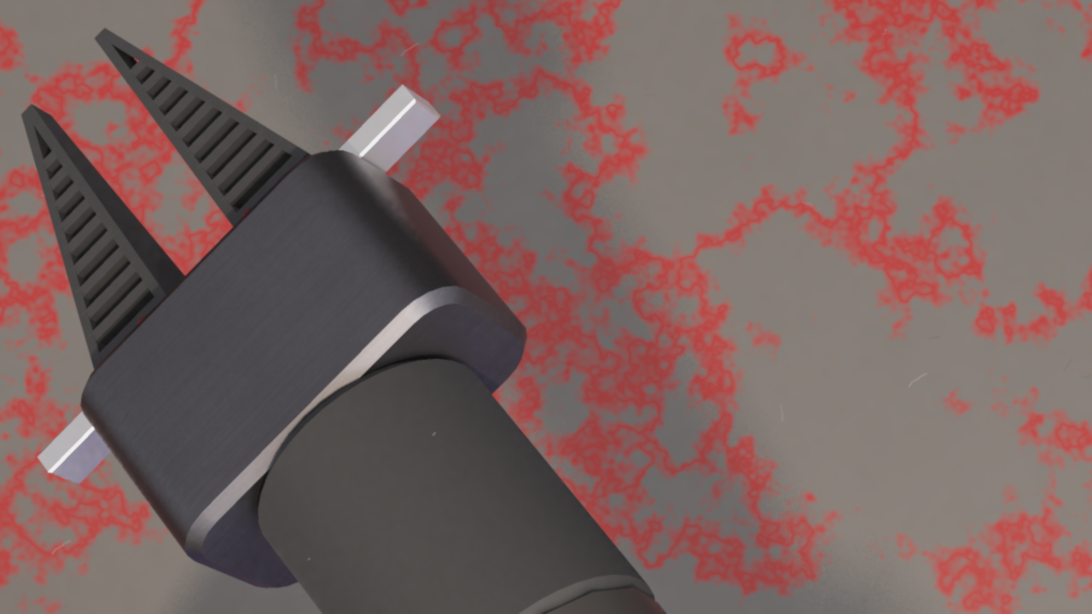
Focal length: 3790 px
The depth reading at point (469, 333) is 2.7 feet.
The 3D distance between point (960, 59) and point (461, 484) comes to 4.3 feet.
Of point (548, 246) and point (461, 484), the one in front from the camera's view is point (461, 484).
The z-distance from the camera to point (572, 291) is 6.7 feet.
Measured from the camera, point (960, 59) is 6.8 feet away.
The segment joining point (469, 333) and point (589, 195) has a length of 4.1 feet.
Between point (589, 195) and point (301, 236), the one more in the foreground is point (301, 236).
